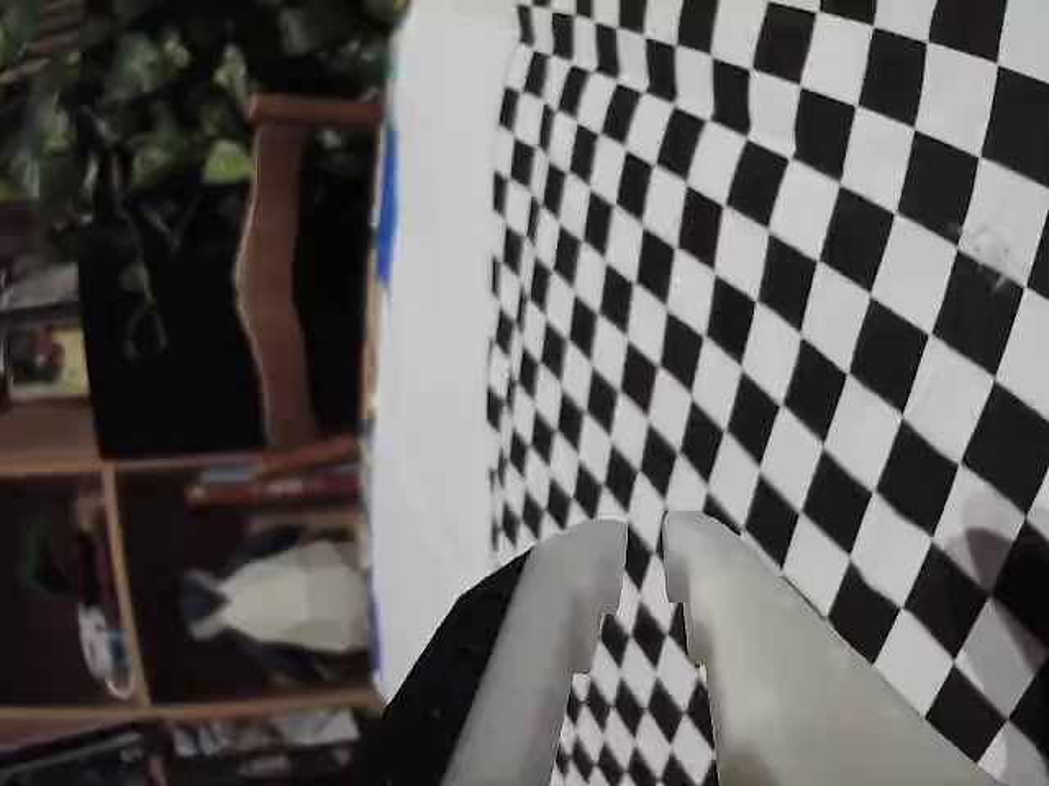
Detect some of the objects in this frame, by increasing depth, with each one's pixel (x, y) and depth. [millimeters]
black and white checkered cloth: [779, 271], 223 mm
penguin plush toy: [294, 598], 1301 mm
wooden shelf: [54, 439], 1527 mm

